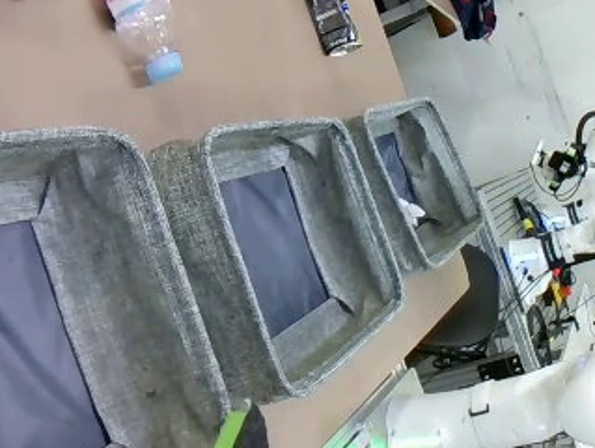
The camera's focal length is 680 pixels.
(1) How far off is pixel column 437, row 167 from whoever took this picture (meters)? A rough figure will do. Format: JSON
Solution: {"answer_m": 1.04}
(2) How far off is pixel column 168, row 443 from whoever took this picture (meters)? A rough figure will do. Format: JSON
Solution: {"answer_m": 0.45}
(3) How far off is pixel column 484, row 305 from whoever took this picture (meters)? A rough figure will do. Format: JSON
Solution: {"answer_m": 1.75}
(4) How far off is pixel column 368, row 254 from whoever took this picture (meters)? A rough figure will do. Format: JSON
Solution: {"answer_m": 0.75}
(5) How far off is pixel column 586, row 75 from whoever took this picture (meters)? A rough figure will do. Format: JSON
Solution: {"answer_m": 3.44}
(6) How far off is pixel column 332, row 142 from whoever took this picture (meters)? A rough figure will do. Format: JSON
Solution: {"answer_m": 0.74}
(7) Camera-to-pixel column 316, row 262 range (meters)? A rough figure will do. Format: JSON
Solution: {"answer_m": 0.74}
